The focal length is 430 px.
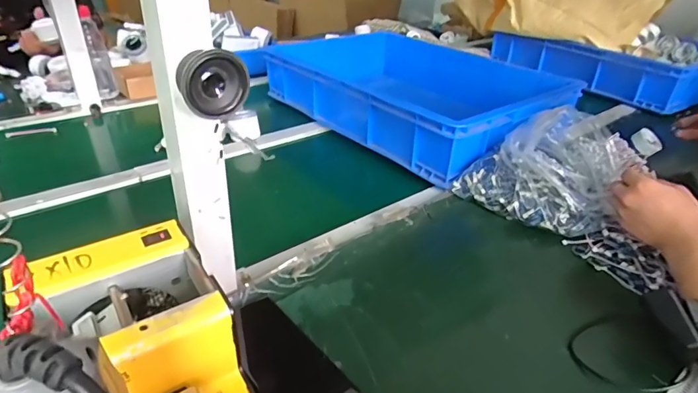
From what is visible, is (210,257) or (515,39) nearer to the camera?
(210,257)

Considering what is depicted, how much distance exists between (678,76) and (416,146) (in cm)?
68.4

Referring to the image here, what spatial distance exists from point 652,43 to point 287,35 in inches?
74.23

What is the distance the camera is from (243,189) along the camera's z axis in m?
1.065

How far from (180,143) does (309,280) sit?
228 mm

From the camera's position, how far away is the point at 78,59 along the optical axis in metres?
0.874

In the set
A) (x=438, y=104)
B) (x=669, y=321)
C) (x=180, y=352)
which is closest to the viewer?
(x=180, y=352)

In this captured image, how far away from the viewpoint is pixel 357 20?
7.442 ft

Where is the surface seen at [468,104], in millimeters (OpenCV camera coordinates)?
(286, -220, 1024)

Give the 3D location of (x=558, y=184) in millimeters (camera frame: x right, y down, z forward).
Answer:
(295, -16, 603)

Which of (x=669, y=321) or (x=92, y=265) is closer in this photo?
(x=92, y=265)

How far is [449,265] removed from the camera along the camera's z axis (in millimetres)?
570

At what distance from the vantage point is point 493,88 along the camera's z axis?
3.167ft

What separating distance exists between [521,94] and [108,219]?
3.229 feet

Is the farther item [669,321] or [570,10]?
[570,10]

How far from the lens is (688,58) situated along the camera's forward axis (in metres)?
1.241

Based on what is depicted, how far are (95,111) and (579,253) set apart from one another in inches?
37.76

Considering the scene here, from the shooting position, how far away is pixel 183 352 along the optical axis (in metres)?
0.279

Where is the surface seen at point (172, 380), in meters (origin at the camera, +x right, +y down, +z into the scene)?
(-0.117, 0.122, 0.285)

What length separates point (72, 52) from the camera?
856 mm

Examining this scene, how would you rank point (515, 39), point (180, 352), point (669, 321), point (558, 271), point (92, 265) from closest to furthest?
point (180, 352) < point (92, 265) < point (669, 321) < point (558, 271) < point (515, 39)

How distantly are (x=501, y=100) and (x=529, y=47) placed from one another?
0.433 meters

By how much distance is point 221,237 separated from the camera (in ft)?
1.440
